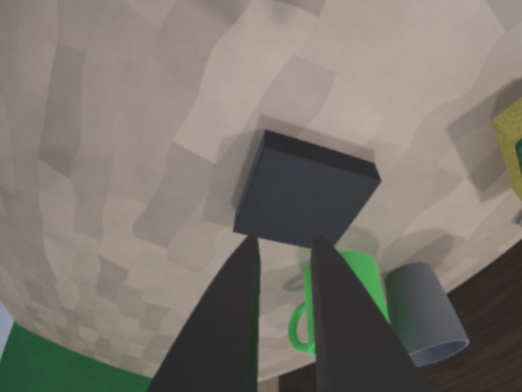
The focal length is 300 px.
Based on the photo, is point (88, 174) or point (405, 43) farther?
point (88, 174)

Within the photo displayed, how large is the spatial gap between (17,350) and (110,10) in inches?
38.37

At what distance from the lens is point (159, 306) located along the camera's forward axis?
1.244 ft

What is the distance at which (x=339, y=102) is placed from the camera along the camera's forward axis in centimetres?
17.2

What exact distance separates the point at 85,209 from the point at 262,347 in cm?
36.9

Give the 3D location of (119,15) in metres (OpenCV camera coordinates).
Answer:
(-0.085, -0.102, 0.138)

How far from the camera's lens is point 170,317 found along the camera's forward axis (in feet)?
1.317

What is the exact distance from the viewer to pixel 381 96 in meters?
0.166

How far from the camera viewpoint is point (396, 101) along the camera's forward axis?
6.59 inches

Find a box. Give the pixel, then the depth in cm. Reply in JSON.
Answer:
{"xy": [301, 192], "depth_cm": 19.4}

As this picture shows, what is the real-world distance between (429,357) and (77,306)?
525 mm

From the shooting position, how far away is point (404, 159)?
0.197 meters

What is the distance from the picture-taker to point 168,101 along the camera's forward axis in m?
0.177

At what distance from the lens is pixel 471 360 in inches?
16.59

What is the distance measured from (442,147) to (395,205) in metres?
0.064

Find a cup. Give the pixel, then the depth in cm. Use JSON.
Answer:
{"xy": [423, 314], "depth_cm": 23.6}

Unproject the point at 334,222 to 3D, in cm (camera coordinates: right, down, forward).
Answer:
(5.3, 2.0, 21.3)

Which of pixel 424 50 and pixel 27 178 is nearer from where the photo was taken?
pixel 424 50
